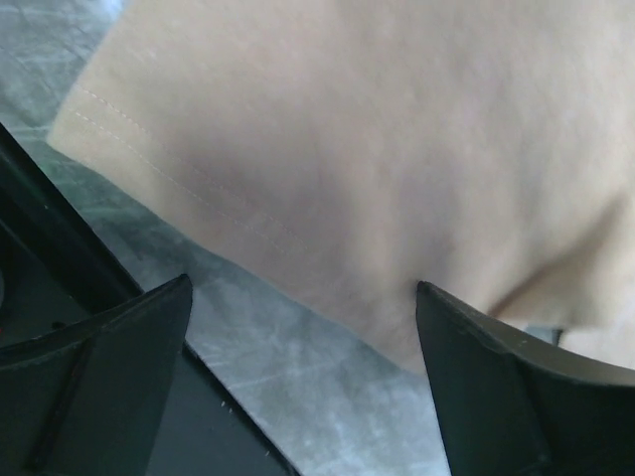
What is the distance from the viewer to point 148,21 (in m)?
0.106

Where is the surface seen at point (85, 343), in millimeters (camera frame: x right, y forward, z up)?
(-51, 85, -23)

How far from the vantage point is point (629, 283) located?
15.7 centimetres

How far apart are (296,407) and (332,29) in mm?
166

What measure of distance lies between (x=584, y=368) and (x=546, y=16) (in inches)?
3.69

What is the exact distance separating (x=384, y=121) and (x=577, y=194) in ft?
0.244

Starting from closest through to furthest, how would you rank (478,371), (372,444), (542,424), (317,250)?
(542,424), (478,371), (317,250), (372,444)

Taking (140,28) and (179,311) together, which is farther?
(179,311)

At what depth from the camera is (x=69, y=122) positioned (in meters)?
0.120

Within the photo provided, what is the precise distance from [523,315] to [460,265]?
4.2 centimetres

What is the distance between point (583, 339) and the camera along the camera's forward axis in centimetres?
17.4

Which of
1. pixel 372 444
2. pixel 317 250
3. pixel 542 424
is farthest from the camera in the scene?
pixel 372 444

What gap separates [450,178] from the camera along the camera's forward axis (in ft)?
0.433

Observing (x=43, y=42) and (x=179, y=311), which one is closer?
(x=43, y=42)

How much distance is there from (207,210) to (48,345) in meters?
0.066

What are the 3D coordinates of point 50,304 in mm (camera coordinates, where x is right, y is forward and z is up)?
(-100, 146, -25)

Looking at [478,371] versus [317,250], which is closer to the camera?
[478,371]

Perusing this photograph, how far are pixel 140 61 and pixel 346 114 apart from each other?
61 millimetres

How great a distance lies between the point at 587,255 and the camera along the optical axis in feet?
0.492

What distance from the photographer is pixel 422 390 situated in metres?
0.190

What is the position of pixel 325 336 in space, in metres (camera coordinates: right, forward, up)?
(0.003, 0.169, -0.042)

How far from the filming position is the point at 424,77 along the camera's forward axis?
11.5cm

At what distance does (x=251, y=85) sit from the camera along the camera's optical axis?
116 millimetres
